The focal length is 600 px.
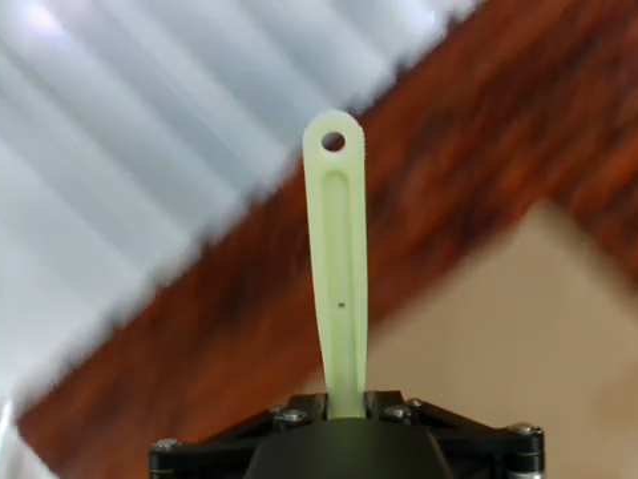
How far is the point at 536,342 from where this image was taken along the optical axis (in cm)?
34.7

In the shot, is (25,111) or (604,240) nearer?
(604,240)

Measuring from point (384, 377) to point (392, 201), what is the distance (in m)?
0.106

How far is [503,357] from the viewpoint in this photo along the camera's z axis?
35.0cm

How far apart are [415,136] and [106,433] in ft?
0.864

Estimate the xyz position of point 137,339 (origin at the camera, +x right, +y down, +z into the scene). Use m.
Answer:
(-0.110, 0.061, 0.373)

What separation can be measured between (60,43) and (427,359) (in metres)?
0.284

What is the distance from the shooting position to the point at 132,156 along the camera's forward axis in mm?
362

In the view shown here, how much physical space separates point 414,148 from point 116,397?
0.777 ft

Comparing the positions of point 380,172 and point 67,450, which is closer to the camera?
point 380,172

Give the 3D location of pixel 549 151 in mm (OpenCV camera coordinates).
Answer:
(131, -50, 336)

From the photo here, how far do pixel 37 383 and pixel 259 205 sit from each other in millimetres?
179

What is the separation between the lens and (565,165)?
0.336m

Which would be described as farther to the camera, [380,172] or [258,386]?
[258,386]

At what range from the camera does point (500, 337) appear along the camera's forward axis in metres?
0.349

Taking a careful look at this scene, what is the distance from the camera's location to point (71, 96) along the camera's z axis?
1.189 feet

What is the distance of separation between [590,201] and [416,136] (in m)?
0.106

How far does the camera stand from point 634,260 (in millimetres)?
337

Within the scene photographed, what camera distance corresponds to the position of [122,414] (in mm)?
380

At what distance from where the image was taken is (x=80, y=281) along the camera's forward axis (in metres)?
0.373

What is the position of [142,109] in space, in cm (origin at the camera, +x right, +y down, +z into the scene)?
(-10.2, -7.5, 35.9)
